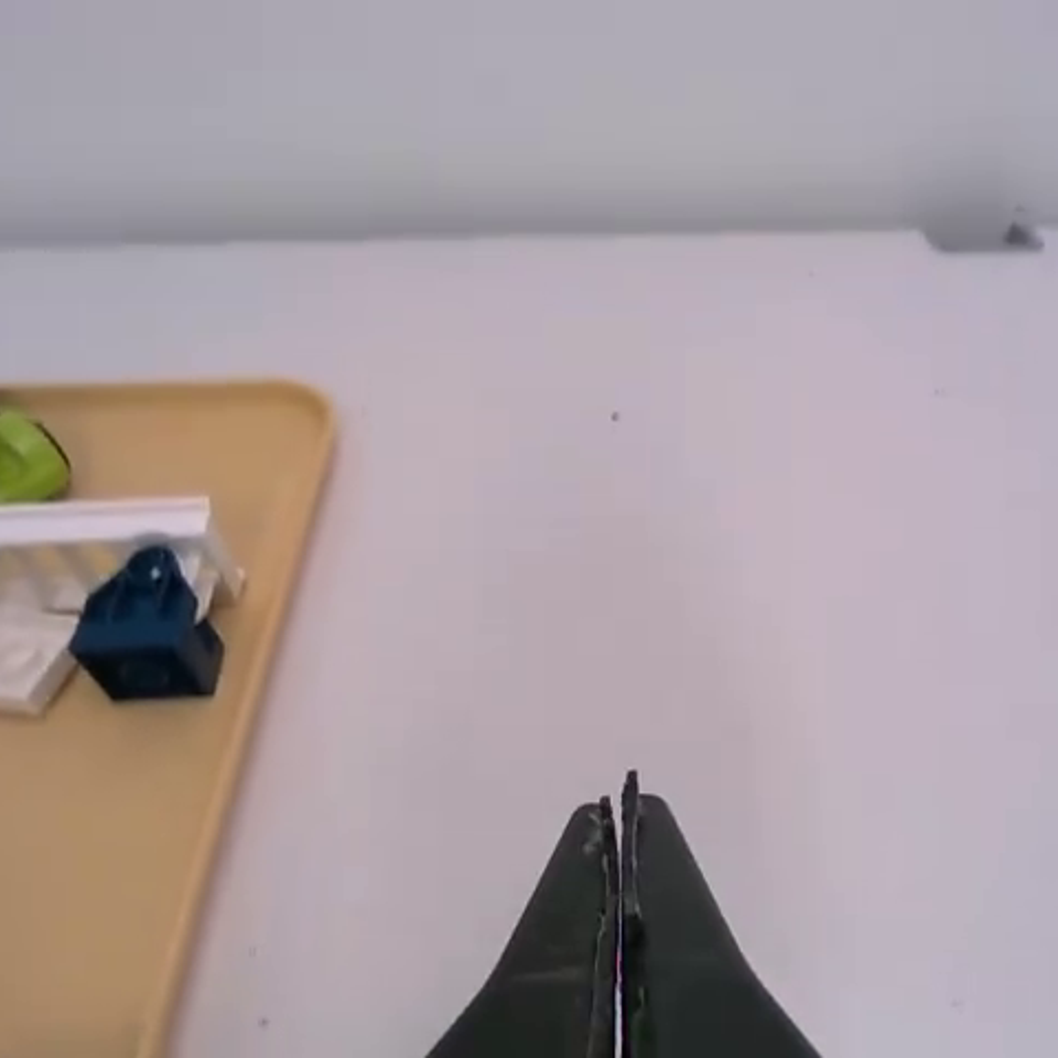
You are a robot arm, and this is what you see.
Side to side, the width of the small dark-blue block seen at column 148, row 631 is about 0.04 m.
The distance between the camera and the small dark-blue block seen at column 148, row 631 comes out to 0.25 m.
